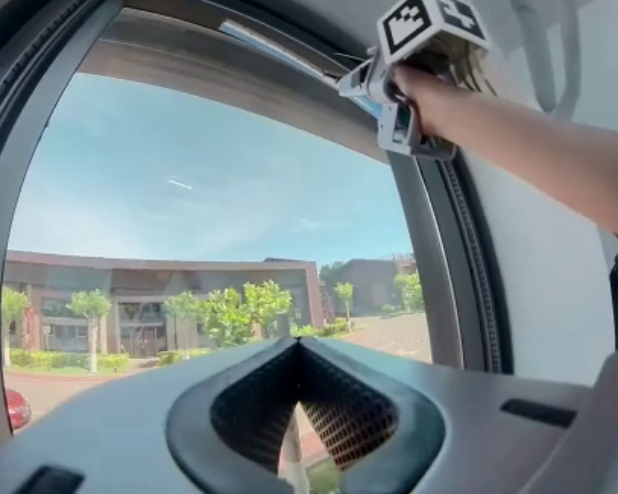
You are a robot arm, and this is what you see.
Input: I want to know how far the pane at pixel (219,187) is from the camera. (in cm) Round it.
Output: 39
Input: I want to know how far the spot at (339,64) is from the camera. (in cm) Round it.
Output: 36
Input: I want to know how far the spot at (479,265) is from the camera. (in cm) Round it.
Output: 48
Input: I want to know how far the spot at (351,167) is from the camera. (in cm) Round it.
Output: 58
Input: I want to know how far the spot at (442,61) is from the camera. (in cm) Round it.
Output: 17
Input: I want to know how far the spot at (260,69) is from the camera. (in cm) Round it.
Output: 41
